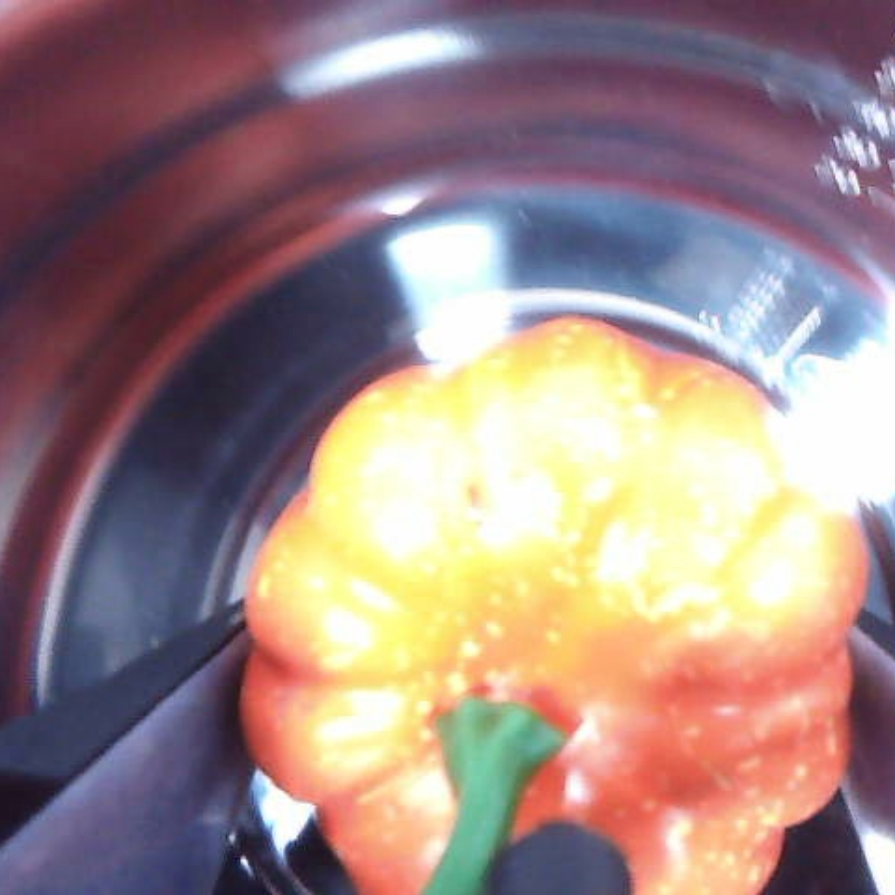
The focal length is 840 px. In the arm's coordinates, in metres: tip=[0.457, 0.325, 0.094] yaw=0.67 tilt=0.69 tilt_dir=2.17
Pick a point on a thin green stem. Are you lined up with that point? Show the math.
Thin green stem: at (485, 785)
Where the gripper would land if lowered straight down: (545, 607)
Gap right in the picture ≈ -0.008 m
Gap up in the picture ≈ -0.023 m
Picture right, in the arm's axes = (cos(yaw), sin(yaw)) = (cos(0.67), sin(0.67)) = (0.784, 0.621)
Picture up, in the arm's axes = (-sin(yaw), cos(yaw)) = (-0.621, 0.784)
Move = gap right × picture right + gap up × picture up = -0.008 × (0.784, 0.621) + (-0.023) × (-0.621, 0.784) = (0.008, -0.023) m
Target = tip + move = (0.457, 0.325) + (0.008, -0.023) = (0.465, 0.302) m
Length of the move = √(0.008² + (-0.023)²) = 0.024 m
Lined up (within 0.02 m)? 0.024 ≥ 0.02, so no
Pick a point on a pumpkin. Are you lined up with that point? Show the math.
Pumpkin: at (560, 618)
Where the gripper would land if lowered straight down: (545, 607)
Gap right in the picture ≈ 0.000 m
Gap up in the picture ≈ -0.005 m
Picture right, in the arm's axes = (cos(yaw), sin(yaw)) = (cos(0.67), sin(0.67)) = (0.784, 0.621)
Picture up, in the arm's axes = (-sin(yaw), cos(yaw)) = (-0.621, 0.784)
Move = gap right × picture right + gap up × picture up = 0.000 × (0.784, 0.621) + (-0.005) × (-0.621, 0.784) = (0.003, -0.004) m
Target = tip + move = (0.457, 0.325) + (0.003, -0.004) = (0.460, 0.321) m
Length of the move = √(0.003² + (-0.004)²) = 0.005 m
Lined up (within 0.02 m)? 0.005 < 0.02, so yes
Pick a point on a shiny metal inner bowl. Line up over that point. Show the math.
Shiny metal inner bowl: at (161, 373)
Where the gripper would land if lowered straight down: (545, 607)
Gap right in the picture ≈ -0.070 m
Gap up in the picture ≈ 0.044 m
Picture right, in the arm's axes = (cos(yaw), sin(yaw)) = (cos(0.67), sin(0.67)) = (0.784, 0.621)
Picture up, in the arm's axes = (-sin(yaw), cos(yaw)) = (-0.621, 0.784)
Move = gap right × picture right + gap up × picture up = -0.070 × (0.784, 0.621) + 0.044 × (-0.621, 0.784) = (-0.082, -0.009) m
Target = tip + move = (0.457, 0.325) + (-0.082, -0.009) = (0.375, 0.316) m
Length of the move = √((-0.082)² + (-0.009)²) = 0.082 m
Lined up to begin with (within 0.02 m)? 0.082 ≥ 0.02, so no
